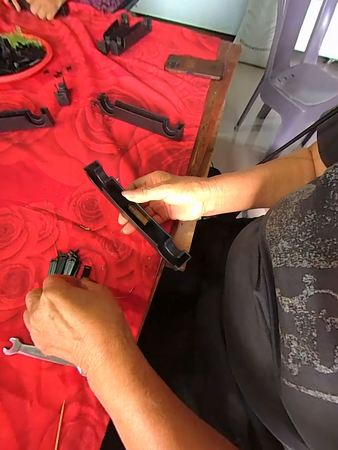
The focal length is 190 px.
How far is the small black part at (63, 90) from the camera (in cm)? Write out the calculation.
Edge pixels: (58, 83), (69, 105)
Real span: about 6.0 cm
Span in pixels = sqrt((69 - 58)^2 + (105 - 83)^2) = 25 px
Depth = focal length * real span / span in pixels = 190 * 6.0 / 25 = 45.6 cm
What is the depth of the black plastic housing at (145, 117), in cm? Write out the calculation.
Edge pixels: (96, 100), (183, 133)
Real span: about 20.5 cm
Span in pixels = sqrt((183 - 96)^2 + (133 - 100)^2) = 93 px
Depth = focal length * real span / span in pixels = 190 * 20.5 / 93 = 41.9 cm
